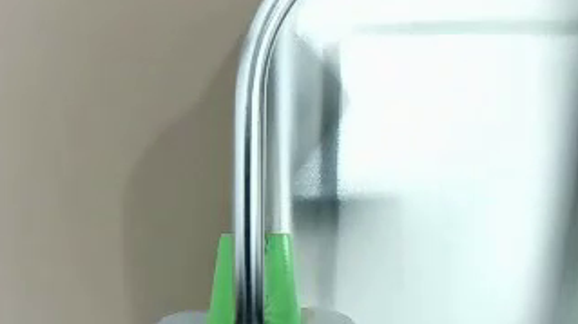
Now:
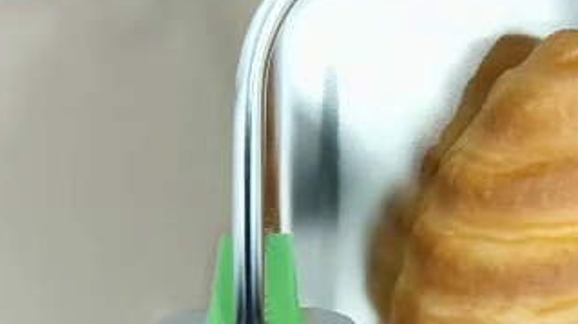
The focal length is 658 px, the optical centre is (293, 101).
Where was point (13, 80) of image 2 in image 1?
[33, 161]
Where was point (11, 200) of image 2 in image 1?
out of view
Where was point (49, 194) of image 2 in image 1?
out of view
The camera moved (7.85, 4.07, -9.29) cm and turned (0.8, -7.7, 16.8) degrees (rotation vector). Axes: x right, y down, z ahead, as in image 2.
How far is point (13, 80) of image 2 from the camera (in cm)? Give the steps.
Same point in image 1: (33, 161)
Lens distortion: too large to triangulate
Depth by eye ≈ 25.3 cm
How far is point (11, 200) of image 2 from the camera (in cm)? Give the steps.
Same point in image 1: out of view, so can't triangulate
Depth by eye ≈ 26.2 cm
